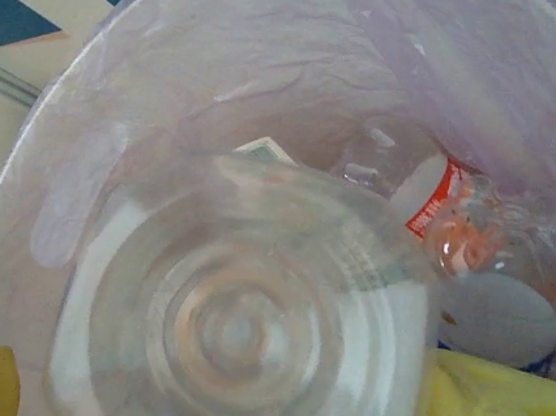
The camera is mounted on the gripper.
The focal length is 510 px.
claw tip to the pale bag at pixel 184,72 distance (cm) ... 20.0
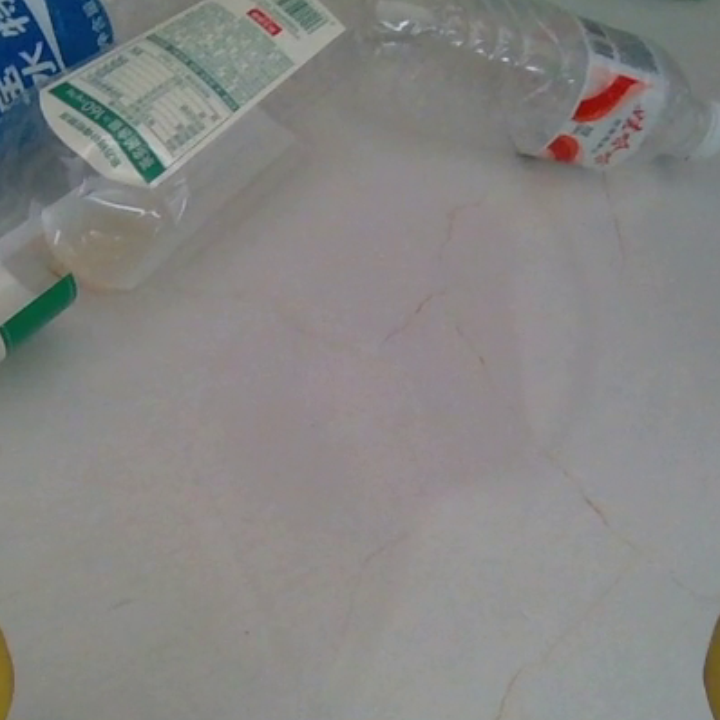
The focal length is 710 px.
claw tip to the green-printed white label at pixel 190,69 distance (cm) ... 19.4
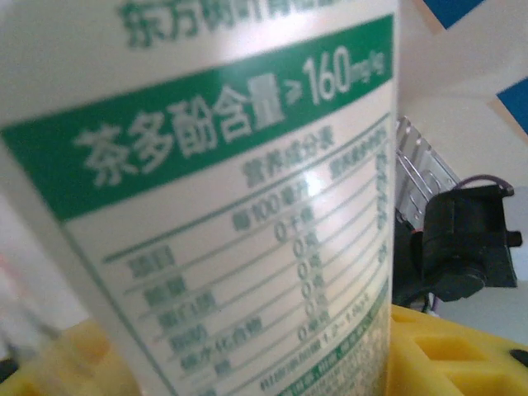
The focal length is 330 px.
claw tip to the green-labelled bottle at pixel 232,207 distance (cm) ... 5.7
